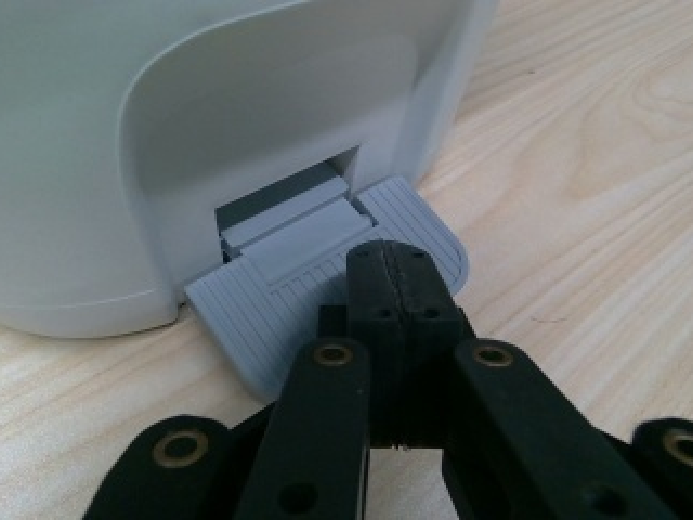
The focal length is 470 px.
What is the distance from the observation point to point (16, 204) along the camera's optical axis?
70mm

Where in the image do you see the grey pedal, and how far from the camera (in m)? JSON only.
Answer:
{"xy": [265, 310], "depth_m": 0.110}

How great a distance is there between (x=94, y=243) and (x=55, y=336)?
1.59 inches

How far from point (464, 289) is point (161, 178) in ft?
0.29

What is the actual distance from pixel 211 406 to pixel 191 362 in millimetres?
12

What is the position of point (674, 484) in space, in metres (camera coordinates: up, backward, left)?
(-0.024, -0.050, -0.035)

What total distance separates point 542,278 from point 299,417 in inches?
4.15

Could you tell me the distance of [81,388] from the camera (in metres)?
0.11

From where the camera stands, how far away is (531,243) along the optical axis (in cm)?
14.9

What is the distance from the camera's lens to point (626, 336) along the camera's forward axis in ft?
0.43

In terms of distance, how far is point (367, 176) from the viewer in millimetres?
130

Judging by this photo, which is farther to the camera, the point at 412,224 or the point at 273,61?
the point at 412,224

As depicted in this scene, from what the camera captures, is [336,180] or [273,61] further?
[336,180]

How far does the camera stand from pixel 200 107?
72mm

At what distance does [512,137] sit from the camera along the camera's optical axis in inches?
7.17

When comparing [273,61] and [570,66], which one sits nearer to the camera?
[273,61]

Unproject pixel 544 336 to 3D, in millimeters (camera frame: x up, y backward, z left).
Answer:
(-21, -128, -54)

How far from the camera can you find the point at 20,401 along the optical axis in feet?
0.34
